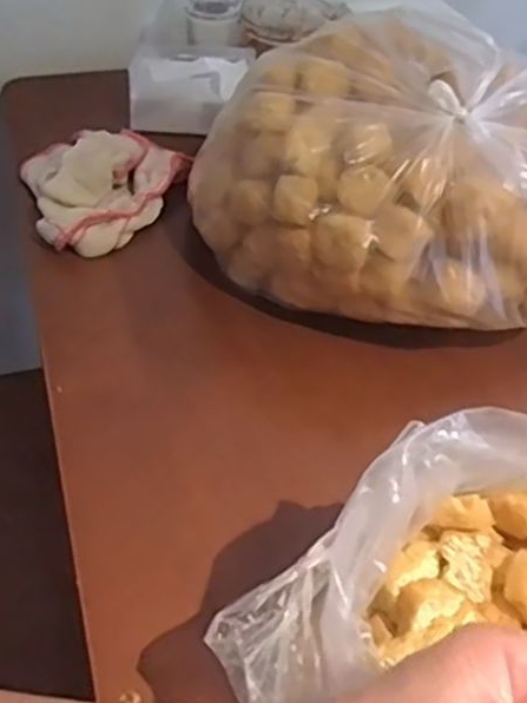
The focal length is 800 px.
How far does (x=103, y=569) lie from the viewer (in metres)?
0.48

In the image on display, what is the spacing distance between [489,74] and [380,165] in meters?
0.11

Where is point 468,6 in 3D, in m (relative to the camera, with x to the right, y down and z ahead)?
(0.284, -0.477, 1.096)

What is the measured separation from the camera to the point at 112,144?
659 millimetres

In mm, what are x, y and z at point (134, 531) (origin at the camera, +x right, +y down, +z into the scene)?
(-79, 108, 500)

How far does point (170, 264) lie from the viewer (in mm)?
652

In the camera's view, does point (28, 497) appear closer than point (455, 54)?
No

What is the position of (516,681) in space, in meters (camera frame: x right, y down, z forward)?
(0.081, 0.105, 0.287)

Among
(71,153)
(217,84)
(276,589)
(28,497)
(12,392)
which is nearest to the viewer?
(276,589)

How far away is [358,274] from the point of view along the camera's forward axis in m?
0.55

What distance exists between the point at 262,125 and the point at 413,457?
0.902 ft

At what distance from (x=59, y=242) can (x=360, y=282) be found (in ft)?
0.80

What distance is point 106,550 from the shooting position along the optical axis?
0.48 meters

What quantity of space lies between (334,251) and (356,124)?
88 millimetres

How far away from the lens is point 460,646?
293 mm

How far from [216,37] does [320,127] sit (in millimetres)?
318

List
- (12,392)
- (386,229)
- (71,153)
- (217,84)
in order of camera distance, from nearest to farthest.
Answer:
1. (386,229)
2. (71,153)
3. (217,84)
4. (12,392)

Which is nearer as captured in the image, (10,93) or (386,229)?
(386,229)

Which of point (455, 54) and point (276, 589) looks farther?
point (455, 54)

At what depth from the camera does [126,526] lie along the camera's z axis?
50.0 centimetres

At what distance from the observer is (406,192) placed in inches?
20.60

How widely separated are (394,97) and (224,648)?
1.251ft

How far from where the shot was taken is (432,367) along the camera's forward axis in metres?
0.60
